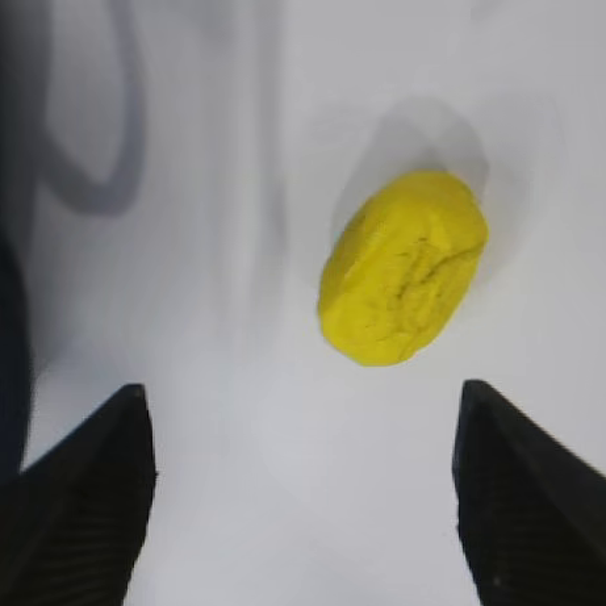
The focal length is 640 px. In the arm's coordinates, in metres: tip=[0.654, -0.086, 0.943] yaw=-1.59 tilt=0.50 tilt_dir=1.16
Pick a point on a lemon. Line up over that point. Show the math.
Lemon: at (400, 270)
Spot straight below the gripper: (441, 294)
Error right in the image: about -0.012 m
Error up in the image: about 0.008 m
Image right, in the arm's axes = (cos(yaw), sin(yaw)) = (cos(-1.59), sin(-1.59)) = (-0.019, -1.000)
Image up, in the arm's axes = (-sin(yaw), cos(yaw)) = (1.000, -0.019)
Move = error right * image right + error up * image up = -0.012 * (-0.019, -1.000) + 0.008 * (1.000, -0.019) = (0.008, 0.012) m
Goal = tip + move = (0.654, -0.086) + (0.008, 0.012) = (0.662, -0.074) m
Distance to move = sqrt(0.008^2 + 0.012^2) = 0.014 m
Lined up already (within 0.02 m)? 0.014 < 0.02, so yes
